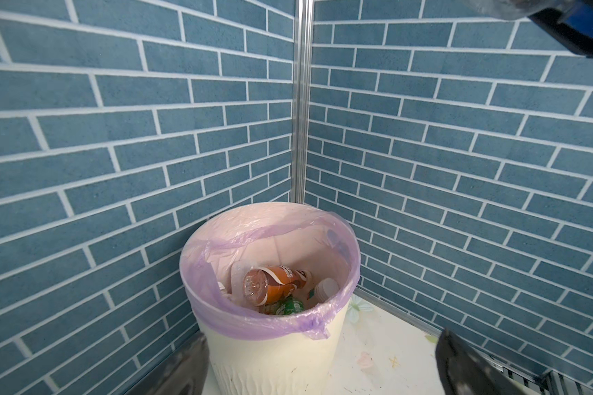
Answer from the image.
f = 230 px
> Viewing the camera frame through a mirror by mistake, on which side of the gripper would the green bottle at <288, 305> seem to be, right or left?
right
> Were the brown bottle at <274, 282> moved across to the gripper's other side, would it appear right of the gripper in the image?
yes
